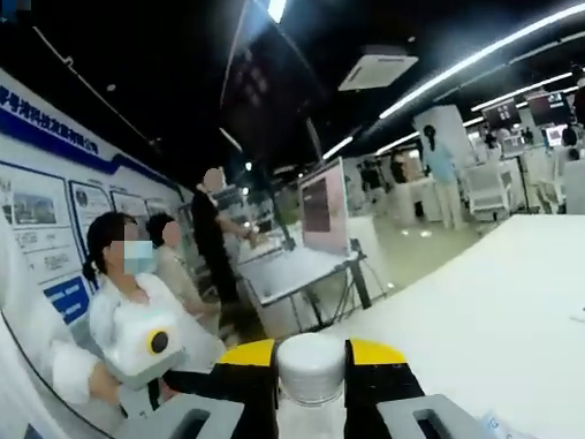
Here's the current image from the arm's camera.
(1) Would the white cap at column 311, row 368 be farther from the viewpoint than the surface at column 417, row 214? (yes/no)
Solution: no
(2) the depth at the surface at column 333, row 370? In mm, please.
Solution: Roughly 84 mm.
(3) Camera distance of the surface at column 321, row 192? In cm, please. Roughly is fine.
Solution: Depth: 70 cm.
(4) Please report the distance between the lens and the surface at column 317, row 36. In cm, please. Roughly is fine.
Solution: The depth is 216 cm.
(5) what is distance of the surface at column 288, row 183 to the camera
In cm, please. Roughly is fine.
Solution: Approximately 531 cm.
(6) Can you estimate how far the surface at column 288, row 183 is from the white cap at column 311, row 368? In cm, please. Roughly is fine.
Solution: That's roughly 530 cm.
